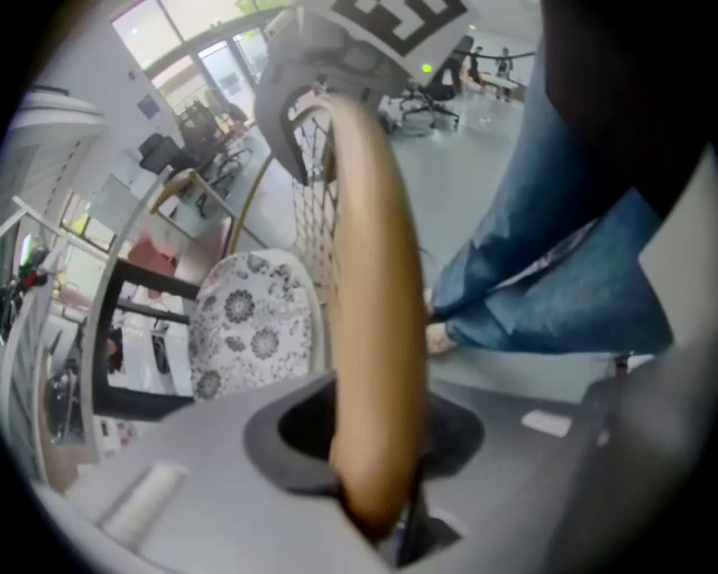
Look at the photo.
Q: Answer this for the image: point (x=304, y=338) closer to the camera than point (x=256, y=321)? Return a boolean.
A: true
Q: Which has more distance from the camera: point (x=291, y=144) or point (x=220, y=366)?
A: point (x=220, y=366)
Q: What's the z-distance of point (x=252, y=280) from the camera, in millimetres?
A: approximately 350 mm
Q: Give me the depth of point (x=300, y=353). Measure in millimetres.
A: approximately 279 mm
Q: does point (x=228, y=377) exceed 170 mm in distance from the camera
Return a boolean.
A: true
Q: I want to know how far point (x=300, y=353) is from point (x=228, y=377). Measure in millimetres.
A: approximately 211 mm
